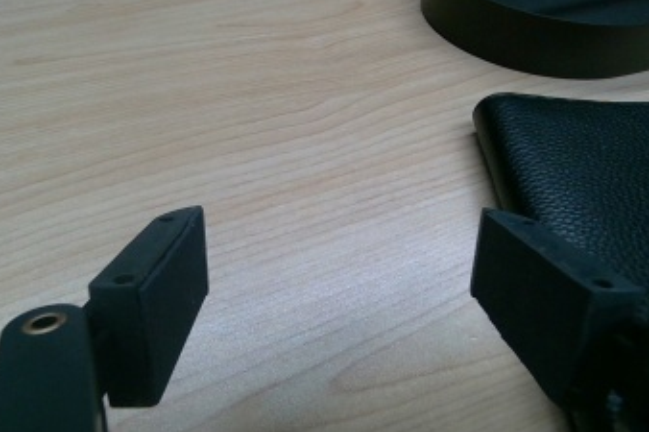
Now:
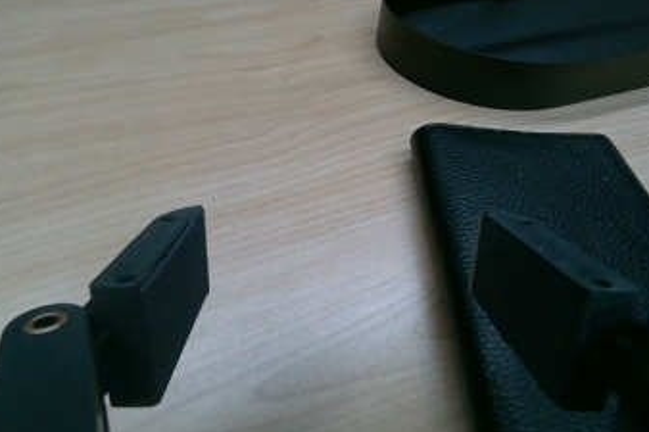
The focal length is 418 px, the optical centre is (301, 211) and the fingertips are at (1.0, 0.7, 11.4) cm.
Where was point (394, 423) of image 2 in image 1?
[485, 417]
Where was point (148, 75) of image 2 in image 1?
[183, 46]
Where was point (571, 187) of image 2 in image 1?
out of view
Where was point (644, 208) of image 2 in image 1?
out of view
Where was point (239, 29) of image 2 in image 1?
out of view
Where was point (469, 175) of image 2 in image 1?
[547, 148]
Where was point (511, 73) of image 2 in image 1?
[581, 38]
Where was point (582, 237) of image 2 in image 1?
out of view
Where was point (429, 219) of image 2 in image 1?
[503, 196]
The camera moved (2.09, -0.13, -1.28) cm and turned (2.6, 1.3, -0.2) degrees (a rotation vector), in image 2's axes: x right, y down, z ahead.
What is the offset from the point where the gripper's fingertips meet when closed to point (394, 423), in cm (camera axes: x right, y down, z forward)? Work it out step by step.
Match in image 1: (485, 417)
Lens distortion: small
With the camera's turn undone = (485, 417) rotated by (-2.6, -1.3, 0.2) degrees = (477, 440)
Shift in x = 477 − 394 = 83 px
Pixels from centre = 477 − 301 = 176 px
Depth = (focal length × move right − pixels from centre × move ahead) / shift = (418 × 2.09 − 176 × (-1.28)) / 83 = (873.62 − (-225.28)) / 83 = 1098.9 / 83 = 13.2 cm
Right of the camera = (x − centre x) × depth / focal length = (394 − 301) × 13.2 / 418 = 2.9 cm
Down from the camera = (y − centre y) × depth / focal length = (423 − 211) × 13.2 / 418 = 6.7 cm
From the fingertips = (right, down, depth) − fingertips = (2.9, 6.7, 13.2) − (1.0, 0.7, 11.4) = (1.9, 6.0, 1.8) cm
Would closing now pinch that exact spot? no
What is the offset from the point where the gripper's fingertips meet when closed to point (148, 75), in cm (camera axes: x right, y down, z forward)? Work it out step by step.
Match in image 1: (183, 46)
Lens distortion: small
With the camera's turn undone = (183, 46) rotated by (-2.6, -1.3, 0.2) degrees = (175, 66)
Shift in x = 175 − 148 = 27 px
Pixels from centre = 175 − 301 = -126 px
Depth = (focal length × move right − pixels from centre × move ahead) / shift = (418 × 2.09 − (-126) × (-1.28)) / 27 = (873.62 − 161.28) / 27 = 712.34 / 27 = 26.4 cm
Right of the camera = (x − centre x) × depth / focal length = (148 − 301) × 26.4 / 418 = -9.7 cm
Down from the camera = (y − centre y) × depth / focal length = (75 − 211) × 26.4 / 418 = -8.6 cm
From the fingertips = (right, down, depth) − fingertips = (-9.7, -8.6, 26.4) − (1.0, 0.7, 11.4) = (-10.7, -9.3, 15.0) cm
Would closing now pinch that exact spot? no
